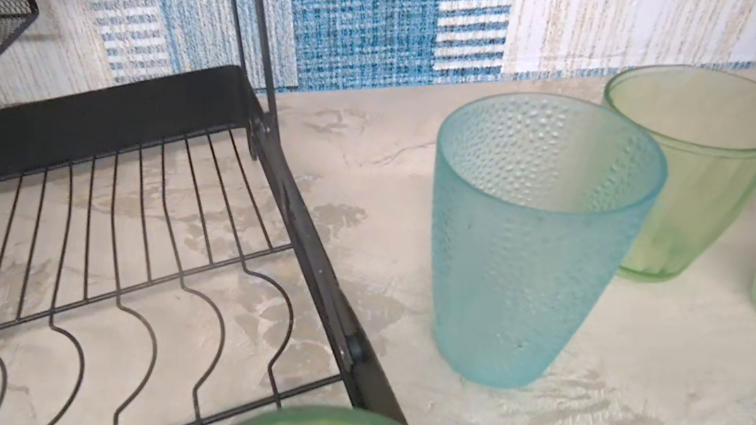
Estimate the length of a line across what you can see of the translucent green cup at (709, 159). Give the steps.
Physical size ≈ 9.1 cm
Endpoints: (701, 68), (716, 238)
Size in the image = √((716 - 701)² + (238 - 68)²) = 171 px
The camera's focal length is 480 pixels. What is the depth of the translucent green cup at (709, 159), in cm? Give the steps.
Depth = focal length × physical size / size in the image = 480 × 9.1 / 171 = 25.5 cm
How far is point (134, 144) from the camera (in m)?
0.38
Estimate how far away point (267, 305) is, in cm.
25.8
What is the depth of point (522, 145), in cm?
21.7
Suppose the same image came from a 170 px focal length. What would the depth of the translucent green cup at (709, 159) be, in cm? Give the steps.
Depth = focal length × physical size / size in the image = 170 × 9.1 / 171 = 9.0 cm
